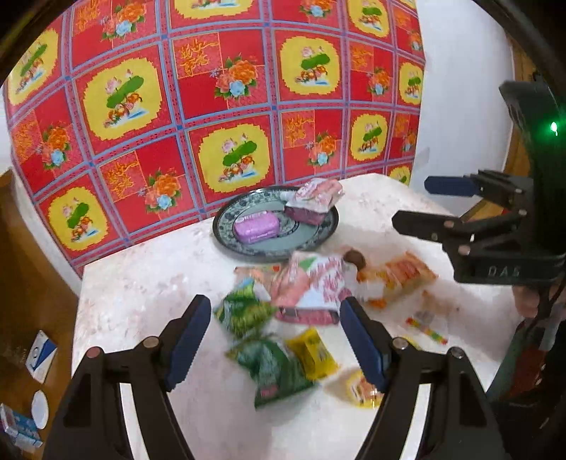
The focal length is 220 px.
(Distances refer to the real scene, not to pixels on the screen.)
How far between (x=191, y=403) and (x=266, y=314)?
0.106 metres

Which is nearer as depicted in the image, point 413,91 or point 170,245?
point 170,245

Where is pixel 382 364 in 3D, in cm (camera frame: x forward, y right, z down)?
(6.2, 4.0, 4.5)

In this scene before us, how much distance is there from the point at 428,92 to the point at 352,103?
0.318 m

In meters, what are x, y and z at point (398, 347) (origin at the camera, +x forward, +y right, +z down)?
(0.067, 0.048, 0.041)

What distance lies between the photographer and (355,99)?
330 mm

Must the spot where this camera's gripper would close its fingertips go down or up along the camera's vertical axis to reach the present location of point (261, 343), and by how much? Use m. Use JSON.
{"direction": "down", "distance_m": 0.039}

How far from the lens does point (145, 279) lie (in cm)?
24.6

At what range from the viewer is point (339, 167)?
41.6 cm

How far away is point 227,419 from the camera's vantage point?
0.126 metres

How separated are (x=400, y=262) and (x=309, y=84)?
30.2 cm

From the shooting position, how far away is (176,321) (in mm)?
87

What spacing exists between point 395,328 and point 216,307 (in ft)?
0.594

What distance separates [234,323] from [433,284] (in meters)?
0.223

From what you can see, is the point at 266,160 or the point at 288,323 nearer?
the point at 288,323

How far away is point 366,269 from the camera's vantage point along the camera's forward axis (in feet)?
0.715

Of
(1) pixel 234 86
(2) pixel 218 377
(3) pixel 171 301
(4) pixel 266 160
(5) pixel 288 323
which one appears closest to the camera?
(2) pixel 218 377

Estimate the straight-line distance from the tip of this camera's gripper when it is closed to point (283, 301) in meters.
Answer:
0.053

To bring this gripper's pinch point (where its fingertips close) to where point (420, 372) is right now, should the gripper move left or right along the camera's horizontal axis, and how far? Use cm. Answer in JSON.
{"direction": "right", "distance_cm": 5.1}

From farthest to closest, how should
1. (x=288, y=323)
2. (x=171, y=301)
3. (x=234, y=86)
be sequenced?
1. (x=234, y=86)
2. (x=171, y=301)
3. (x=288, y=323)

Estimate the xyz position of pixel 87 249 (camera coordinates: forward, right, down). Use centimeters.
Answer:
(27.9, -33.2, 1.5)

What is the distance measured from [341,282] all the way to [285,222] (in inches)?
5.68

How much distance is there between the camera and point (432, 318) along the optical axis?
17.0cm

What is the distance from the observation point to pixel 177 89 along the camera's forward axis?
0.219 meters

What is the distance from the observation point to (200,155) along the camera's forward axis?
0.296 metres

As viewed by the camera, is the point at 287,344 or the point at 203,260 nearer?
the point at 287,344

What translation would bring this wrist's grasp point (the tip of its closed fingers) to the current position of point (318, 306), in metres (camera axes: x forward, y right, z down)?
(0.036, 0.036, 0.018)
